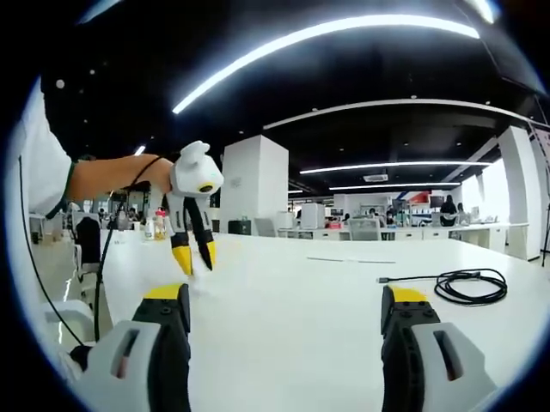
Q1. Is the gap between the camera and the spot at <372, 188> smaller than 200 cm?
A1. no

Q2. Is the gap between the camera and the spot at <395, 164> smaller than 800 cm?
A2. yes

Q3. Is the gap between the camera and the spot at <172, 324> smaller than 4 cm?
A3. no

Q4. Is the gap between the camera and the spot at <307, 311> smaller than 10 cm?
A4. no

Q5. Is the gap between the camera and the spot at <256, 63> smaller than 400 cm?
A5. yes

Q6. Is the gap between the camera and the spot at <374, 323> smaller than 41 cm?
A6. yes

